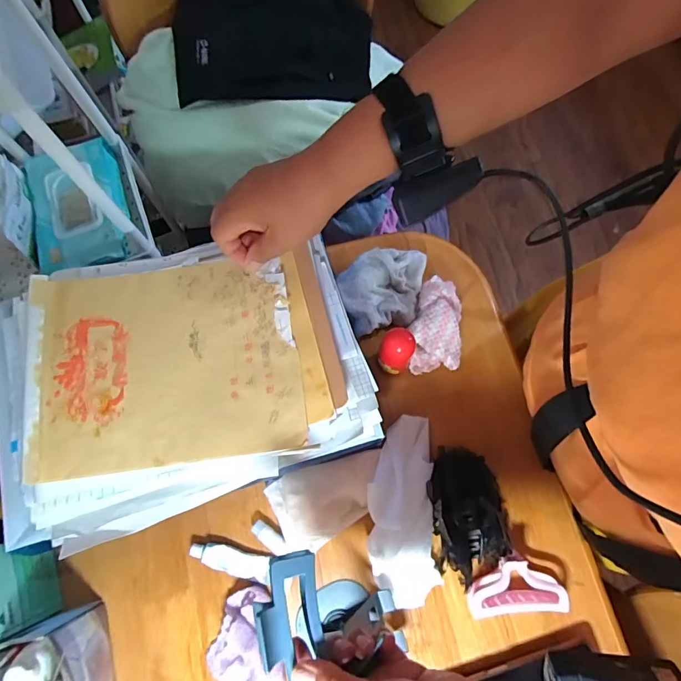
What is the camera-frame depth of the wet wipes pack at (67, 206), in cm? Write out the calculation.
Edges: (79, 143), (101, 264)
Physical size across the line of sight ≈ 14.9 cm
Size in pixels = √((101 − 79)² + (264 − 143)²) = 123 px
Focal length ≈ 430 px
Depth = focal length × physical size ÷ size in pixels = 430 × 14.9 ÷ 123 = 52.1 cm
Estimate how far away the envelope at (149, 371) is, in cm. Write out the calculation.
Edges: (38, 371), (302, 371)
Physical size across the line of sight ≈ 24.2 cm
Size in pixels = 302 − 38 = 264 px
Depth = focal length × physical size ÷ size in pixels = 430 × 24.2 ÷ 264 = 39.4 cm
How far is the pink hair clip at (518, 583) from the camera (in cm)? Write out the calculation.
Edges: (466, 598), (566, 590)
Physical size across the line of sight ≈ 10.2 cm
Size in pixels = √((566 − 466)² + (598 − 590)²) = 100 px
Depth = focal length × physical size ÷ size in pixels = 430 × 10.2 ÷ 100 = 43.9 cm
